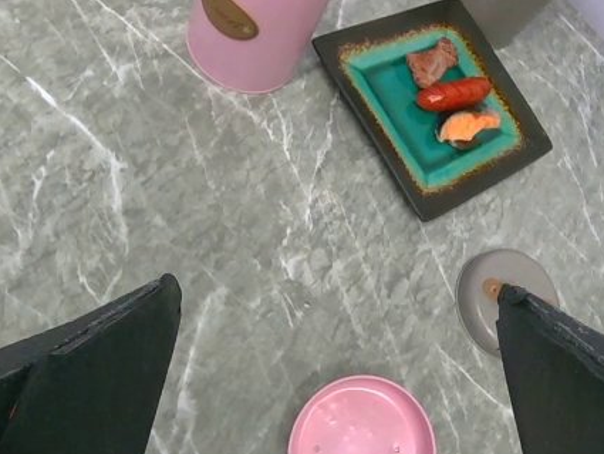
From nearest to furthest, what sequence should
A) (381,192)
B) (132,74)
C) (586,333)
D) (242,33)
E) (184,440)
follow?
(586,333) < (184,440) < (242,33) < (132,74) < (381,192)

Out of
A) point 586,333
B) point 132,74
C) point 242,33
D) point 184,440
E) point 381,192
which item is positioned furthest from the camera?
point 381,192

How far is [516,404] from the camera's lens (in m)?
0.13

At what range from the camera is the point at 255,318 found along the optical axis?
449mm

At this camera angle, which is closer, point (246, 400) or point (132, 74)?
point (246, 400)

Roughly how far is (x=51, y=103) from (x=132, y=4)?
0.12 meters

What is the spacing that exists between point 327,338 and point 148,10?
1.091 ft

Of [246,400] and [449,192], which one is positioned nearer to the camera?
[246,400]

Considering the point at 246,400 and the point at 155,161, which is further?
the point at 155,161

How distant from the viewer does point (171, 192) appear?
0.46 metres

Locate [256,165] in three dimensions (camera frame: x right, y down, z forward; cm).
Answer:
(-3.9, -5.4, 49.6)

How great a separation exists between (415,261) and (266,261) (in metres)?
0.14

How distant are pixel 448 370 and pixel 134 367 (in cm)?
41.0

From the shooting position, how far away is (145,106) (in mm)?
484

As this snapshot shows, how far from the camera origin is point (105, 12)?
0.50 m

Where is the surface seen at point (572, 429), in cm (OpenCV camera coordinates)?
(4.7, 3.6, 9.3)

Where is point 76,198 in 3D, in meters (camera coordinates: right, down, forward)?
(-0.170, -0.022, 0.440)

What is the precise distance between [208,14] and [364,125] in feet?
0.55

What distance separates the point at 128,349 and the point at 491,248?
0.48 metres

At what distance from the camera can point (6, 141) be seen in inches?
17.26

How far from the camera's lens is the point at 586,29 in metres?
0.73

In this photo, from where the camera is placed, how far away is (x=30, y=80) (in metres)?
0.46

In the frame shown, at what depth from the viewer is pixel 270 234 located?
1.569 ft
